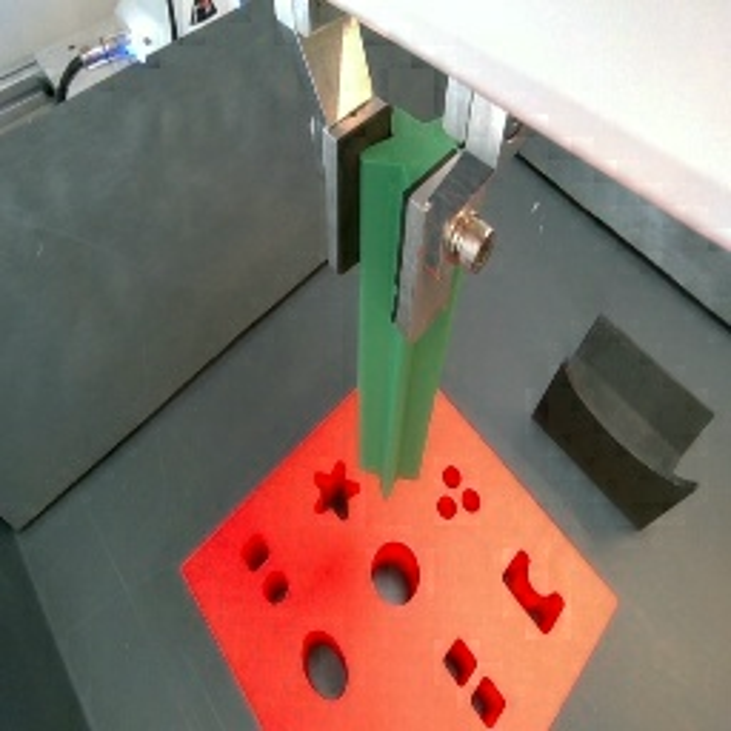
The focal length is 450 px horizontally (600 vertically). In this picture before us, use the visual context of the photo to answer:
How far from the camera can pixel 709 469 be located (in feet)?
1.377

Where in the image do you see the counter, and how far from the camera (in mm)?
(172, 258), 421 mm

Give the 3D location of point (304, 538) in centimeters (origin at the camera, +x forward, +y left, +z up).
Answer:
(33.8, 4.0, -9.6)

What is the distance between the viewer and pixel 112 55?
0.651 metres

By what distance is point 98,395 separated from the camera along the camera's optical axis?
0.400 m

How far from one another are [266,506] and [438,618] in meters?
0.141

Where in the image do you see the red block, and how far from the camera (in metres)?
(398, 586), 0.363 metres

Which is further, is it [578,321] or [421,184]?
[578,321]

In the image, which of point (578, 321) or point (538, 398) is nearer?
point (538, 398)

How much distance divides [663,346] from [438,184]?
0.478 meters

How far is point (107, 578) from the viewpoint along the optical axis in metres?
0.369

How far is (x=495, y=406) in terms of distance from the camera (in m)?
0.443

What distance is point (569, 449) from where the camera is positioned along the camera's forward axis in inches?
16.44

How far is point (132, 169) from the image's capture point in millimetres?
395

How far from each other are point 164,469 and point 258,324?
0.145 meters

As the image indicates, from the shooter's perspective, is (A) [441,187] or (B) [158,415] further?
(B) [158,415]

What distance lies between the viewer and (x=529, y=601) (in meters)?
0.336

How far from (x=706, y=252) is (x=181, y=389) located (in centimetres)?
57.0

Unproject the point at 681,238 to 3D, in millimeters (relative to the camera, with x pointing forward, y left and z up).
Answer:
(497, -364, 110)
